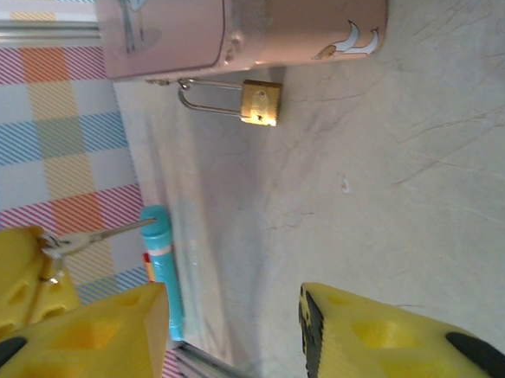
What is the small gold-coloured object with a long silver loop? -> A padlock
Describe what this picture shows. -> Yellow gripper fingers are over a pale veined surface with a brass padlock beside a pink box, while a blue tube-shaped object and a colourful checked cloth are off to the left.
The brass padlock seen at column 262, row 103 - right of the hand or not? -> Yes.
how far forward must the claw go to be level with the brass padlock seen at column 262, row 103
A rough figure will do. Spell it out. -> Sixteen centimetres.
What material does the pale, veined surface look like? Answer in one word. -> Marble
I need to know whether the pink tin seen at column 240, row 6 is less than 24 centimetres from the hand's fingertips. -> Yes.
